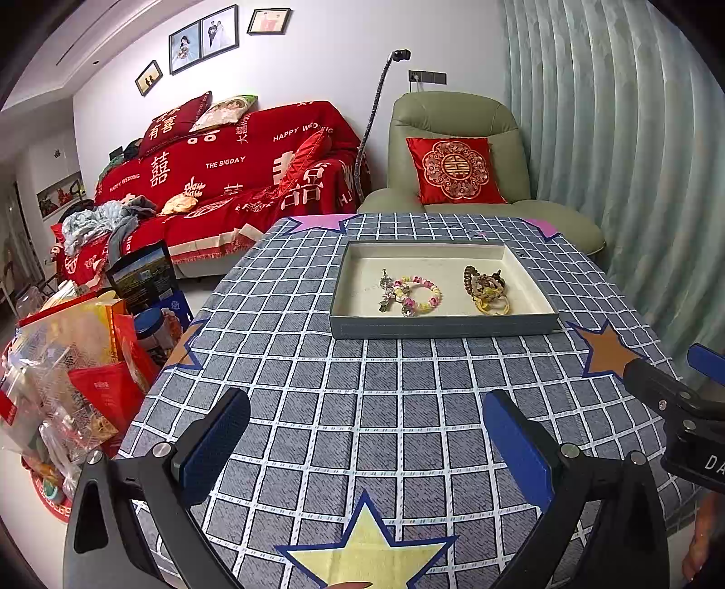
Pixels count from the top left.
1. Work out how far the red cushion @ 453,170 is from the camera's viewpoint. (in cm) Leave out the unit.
110.2
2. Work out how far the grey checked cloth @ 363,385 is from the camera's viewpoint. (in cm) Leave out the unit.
28.0
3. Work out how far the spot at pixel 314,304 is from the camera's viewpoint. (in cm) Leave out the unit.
39.3
